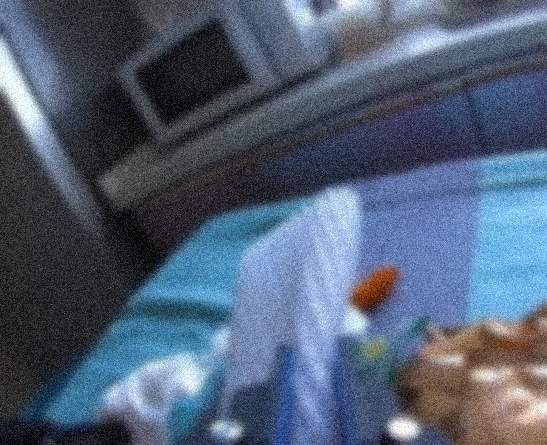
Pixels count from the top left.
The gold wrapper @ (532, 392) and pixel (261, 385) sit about twelve centimetres from each other.
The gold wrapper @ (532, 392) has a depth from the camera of thirteen centimetres.
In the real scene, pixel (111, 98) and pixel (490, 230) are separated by ninety-eight centimetres, point to point.
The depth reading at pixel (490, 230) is twenty-six centimetres.
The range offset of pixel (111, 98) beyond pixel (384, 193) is fifty-eight centimetres.
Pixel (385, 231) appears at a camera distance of thirty-three centimetres.
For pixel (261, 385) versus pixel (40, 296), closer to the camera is pixel (261, 385).
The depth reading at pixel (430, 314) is twenty-three centimetres.
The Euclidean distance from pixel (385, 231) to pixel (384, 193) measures six centimetres.
